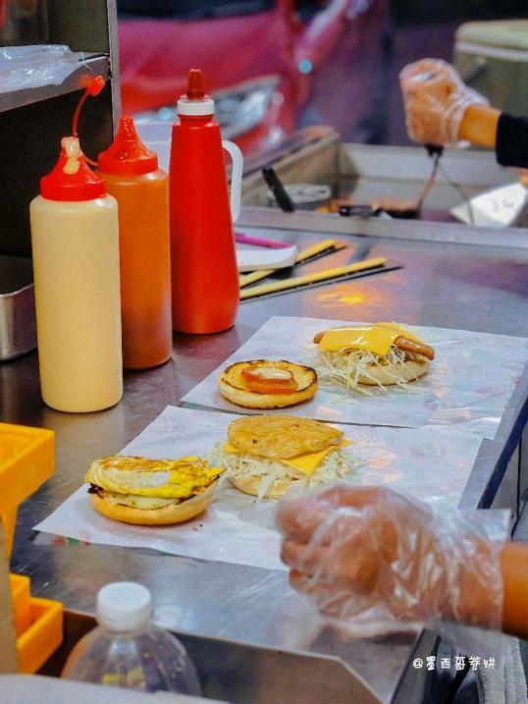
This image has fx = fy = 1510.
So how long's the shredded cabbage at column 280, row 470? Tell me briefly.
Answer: It measures roughly 0.12 m.
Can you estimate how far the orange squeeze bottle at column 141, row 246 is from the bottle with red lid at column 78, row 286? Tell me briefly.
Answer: Around 0.12 m, point to point.
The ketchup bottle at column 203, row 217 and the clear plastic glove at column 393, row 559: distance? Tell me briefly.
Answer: Looks like 0.56 m.
